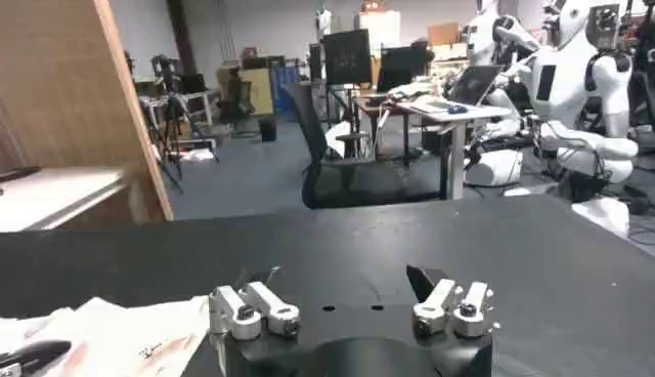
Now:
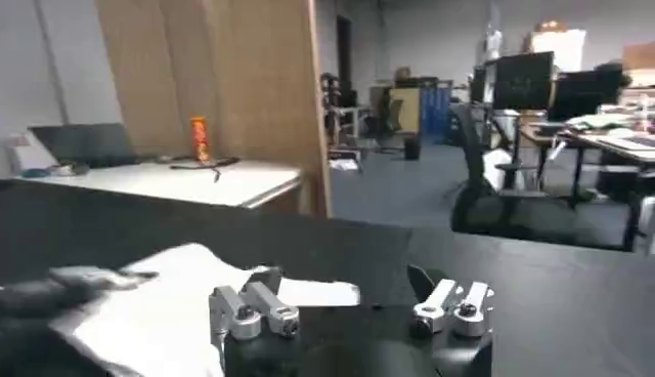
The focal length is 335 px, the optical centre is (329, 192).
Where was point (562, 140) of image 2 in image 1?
[386, 109]
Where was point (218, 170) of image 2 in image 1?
[3, 187]
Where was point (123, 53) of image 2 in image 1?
out of view
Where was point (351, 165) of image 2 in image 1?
[207, 154]
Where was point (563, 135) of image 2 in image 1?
[386, 104]
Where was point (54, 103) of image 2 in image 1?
out of view
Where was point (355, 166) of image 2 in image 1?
[211, 155]
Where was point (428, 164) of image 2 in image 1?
[285, 143]
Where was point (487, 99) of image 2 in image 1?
[323, 76]
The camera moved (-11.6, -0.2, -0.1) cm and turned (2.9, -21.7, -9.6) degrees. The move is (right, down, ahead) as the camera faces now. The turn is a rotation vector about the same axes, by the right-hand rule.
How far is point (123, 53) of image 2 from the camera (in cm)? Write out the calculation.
Match in image 1: out of view, so can't triangulate
Depth by eye: about 208.4 cm
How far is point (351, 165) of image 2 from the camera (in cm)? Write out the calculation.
Match in image 1: (207, 154)
Lens distortion: small
Corrected for the turn = (207, 154) rotated by (-2.9, 21.7, 9.6) degrees = (345, 165)
Parallax in x = 345 - 351 = -6 px, too small to triangulate
Depth by eye: about 506.8 cm
